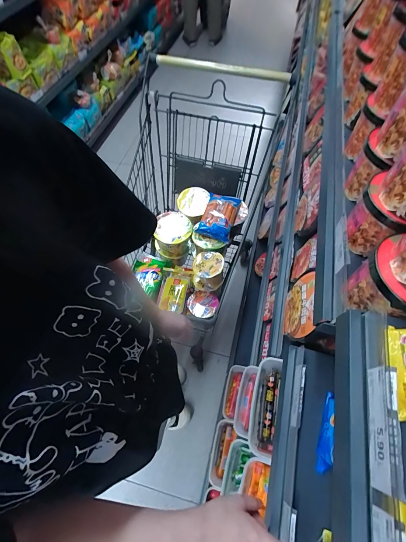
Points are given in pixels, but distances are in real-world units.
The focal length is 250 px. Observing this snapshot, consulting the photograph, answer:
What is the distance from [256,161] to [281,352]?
675mm

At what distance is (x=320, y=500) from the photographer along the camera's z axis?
0.396m

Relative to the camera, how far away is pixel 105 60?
1.796m

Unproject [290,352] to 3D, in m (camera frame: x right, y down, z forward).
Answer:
(0.180, 0.167, 0.513)

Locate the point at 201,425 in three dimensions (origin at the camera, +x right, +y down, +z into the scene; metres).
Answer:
(-0.005, 0.718, 1.160)

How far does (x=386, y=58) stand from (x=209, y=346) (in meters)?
1.215

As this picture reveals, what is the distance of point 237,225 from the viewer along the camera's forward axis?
0.926m

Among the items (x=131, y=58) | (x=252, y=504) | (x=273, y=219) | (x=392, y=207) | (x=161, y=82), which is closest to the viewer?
(x=392, y=207)

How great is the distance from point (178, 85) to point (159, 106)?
9.4cm

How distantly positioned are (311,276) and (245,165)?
21.28 inches

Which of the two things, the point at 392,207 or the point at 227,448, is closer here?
the point at 392,207

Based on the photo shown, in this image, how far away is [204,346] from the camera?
52.38 inches

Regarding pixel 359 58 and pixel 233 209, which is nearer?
pixel 359 58

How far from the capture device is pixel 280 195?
1317 millimetres

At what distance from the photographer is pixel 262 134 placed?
838 millimetres

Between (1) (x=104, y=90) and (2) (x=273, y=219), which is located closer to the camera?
(2) (x=273, y=219)

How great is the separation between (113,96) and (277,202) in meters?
1.480

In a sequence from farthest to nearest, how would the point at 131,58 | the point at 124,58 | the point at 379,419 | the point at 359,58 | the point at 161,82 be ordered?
the point at 131,58 > the point at 124,58 > the point at 161,82 > the point at 359,58 > the point at 379,419

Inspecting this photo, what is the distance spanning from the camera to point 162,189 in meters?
1.051

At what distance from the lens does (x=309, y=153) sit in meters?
0.940

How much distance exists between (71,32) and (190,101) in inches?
48.32

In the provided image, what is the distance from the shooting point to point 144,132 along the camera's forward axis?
2.871ft

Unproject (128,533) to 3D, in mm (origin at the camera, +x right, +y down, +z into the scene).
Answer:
(-91, 321, 305)
